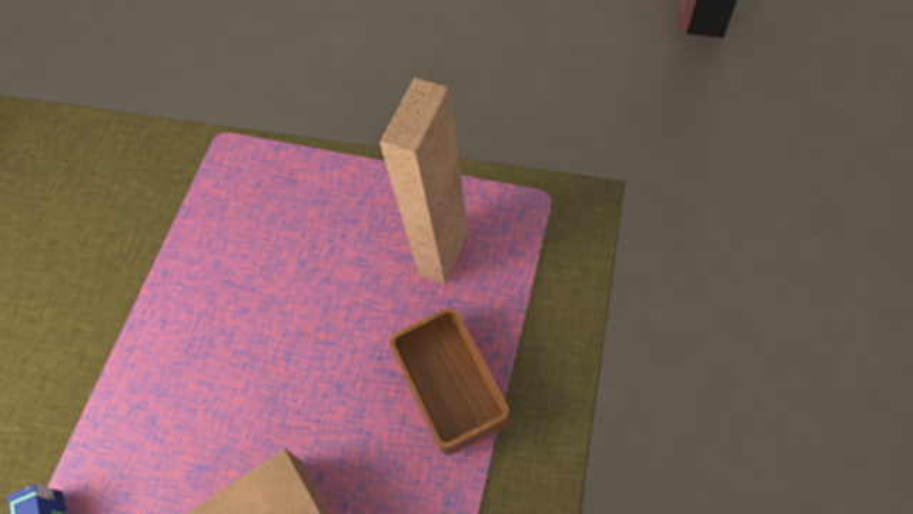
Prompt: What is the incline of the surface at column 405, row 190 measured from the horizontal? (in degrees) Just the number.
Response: 90

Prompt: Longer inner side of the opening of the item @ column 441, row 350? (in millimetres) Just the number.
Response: 106

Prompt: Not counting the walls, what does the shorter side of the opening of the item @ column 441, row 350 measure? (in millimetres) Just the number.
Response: 60

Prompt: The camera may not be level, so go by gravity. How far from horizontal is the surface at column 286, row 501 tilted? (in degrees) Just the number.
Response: 0

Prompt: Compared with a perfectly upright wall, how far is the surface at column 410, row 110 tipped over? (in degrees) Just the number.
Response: 90

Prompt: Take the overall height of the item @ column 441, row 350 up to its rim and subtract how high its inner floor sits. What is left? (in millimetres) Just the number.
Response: 28

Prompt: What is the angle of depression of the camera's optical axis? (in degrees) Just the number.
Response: 64

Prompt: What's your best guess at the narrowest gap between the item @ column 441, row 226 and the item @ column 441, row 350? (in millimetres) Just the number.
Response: 38

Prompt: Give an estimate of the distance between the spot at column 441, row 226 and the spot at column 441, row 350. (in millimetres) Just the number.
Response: 123

